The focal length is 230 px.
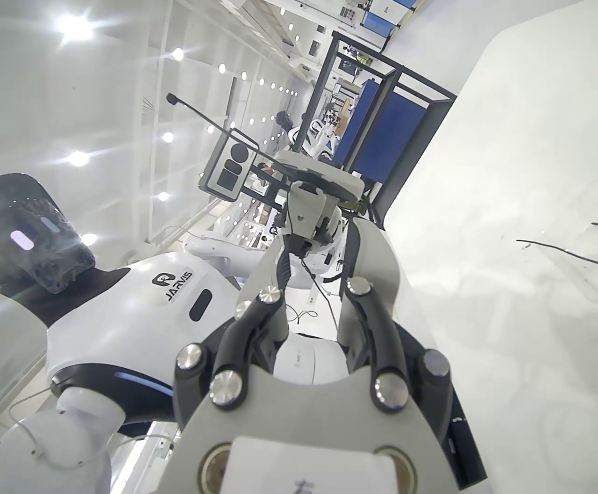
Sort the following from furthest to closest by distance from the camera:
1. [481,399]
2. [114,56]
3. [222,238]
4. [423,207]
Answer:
[114,56], [222,238], [423,207], [481,399]

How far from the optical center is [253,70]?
18.858 ft

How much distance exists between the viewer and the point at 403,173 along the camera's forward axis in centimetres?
138.1

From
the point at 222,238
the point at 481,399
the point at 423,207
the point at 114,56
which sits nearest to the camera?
the point at 481,399

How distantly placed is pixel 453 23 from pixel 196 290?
359.5 cm

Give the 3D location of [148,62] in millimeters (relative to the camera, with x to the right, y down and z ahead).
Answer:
(-2356, -2789, 3286)

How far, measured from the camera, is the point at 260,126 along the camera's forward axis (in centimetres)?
612.5

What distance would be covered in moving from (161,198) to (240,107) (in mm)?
3122

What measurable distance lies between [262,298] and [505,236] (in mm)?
405

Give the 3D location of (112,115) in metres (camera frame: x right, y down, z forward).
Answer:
(-2.785, -1.866, 3.146)

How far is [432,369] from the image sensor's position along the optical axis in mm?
65

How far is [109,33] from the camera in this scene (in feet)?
8.450

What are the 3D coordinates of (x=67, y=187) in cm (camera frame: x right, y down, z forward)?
(-331.2, -75.4, 298.1)

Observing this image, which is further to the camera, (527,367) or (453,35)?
(453,35)

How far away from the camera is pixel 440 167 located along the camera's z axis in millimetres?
559

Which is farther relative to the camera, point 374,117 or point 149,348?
point 374,117

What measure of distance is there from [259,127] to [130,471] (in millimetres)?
7262

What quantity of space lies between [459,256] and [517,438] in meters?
0.268

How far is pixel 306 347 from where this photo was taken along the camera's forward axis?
502 mm

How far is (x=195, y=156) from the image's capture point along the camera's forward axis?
5.293 meters

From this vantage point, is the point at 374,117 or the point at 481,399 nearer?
the point at 481,399

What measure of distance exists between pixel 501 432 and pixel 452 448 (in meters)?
0.666

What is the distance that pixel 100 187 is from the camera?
3451 millimetres
